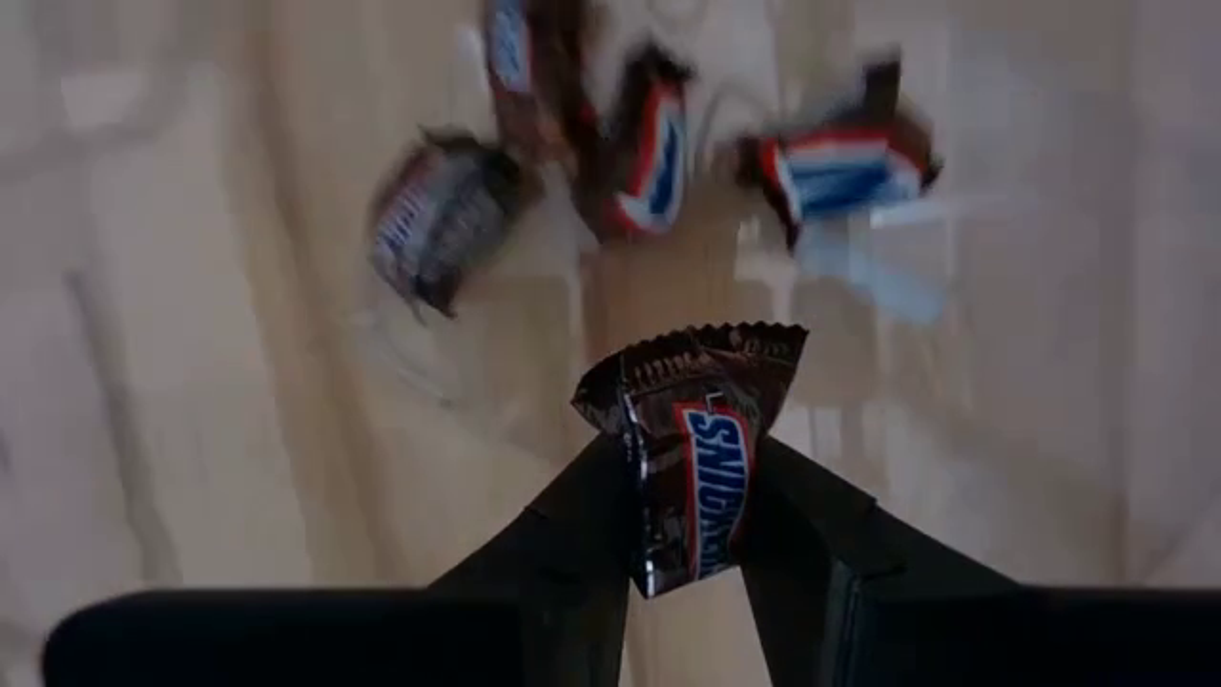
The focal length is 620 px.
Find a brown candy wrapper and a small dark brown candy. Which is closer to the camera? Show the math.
Brown candy wrapper: at (683, 394), depth ≈ 9.0 cm
Small dark brown candy: at (630, 184), depth ≈ 13.6 cm
Comparison: 9.0 < 13.6
Answer: brown candy wrapper
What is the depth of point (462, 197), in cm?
13.8
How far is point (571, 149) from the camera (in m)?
0.144
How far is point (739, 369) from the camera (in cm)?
9.5
